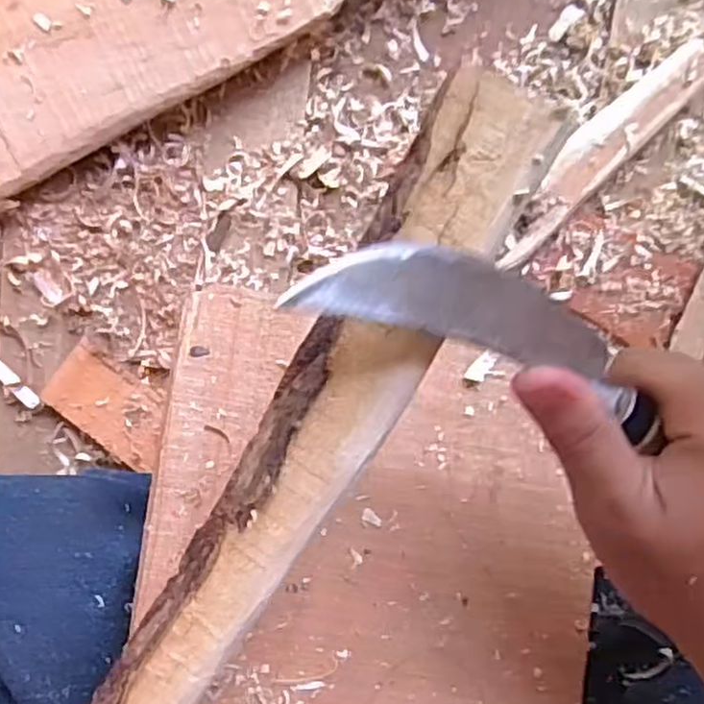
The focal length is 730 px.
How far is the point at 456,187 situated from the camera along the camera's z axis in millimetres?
219

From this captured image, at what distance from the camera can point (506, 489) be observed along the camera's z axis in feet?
1.073

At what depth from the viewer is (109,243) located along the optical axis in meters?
0.450

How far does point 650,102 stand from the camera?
517mm

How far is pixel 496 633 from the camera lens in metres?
0.311

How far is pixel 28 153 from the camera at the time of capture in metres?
0.420

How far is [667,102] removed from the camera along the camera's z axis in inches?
20.45

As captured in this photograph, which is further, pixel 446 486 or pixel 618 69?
pixel 618 69

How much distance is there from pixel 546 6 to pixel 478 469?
331mm

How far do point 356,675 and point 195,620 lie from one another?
10.1 cm

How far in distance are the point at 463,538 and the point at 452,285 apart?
0.146 metres

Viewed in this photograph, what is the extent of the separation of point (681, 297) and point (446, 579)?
0.299m

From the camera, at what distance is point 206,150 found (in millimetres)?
467

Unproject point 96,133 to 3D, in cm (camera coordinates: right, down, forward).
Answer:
(-14.9, -11.9, 42.9)

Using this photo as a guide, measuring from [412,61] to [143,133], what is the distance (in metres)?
0.171

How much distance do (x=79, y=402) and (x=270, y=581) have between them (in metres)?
0.259

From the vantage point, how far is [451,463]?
32.2 centimetres

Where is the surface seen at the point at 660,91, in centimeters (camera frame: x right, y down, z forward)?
(17.7, -14.5, 51.8)

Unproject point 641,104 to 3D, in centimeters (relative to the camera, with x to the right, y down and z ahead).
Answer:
(16.6, -13.8, 51.5)
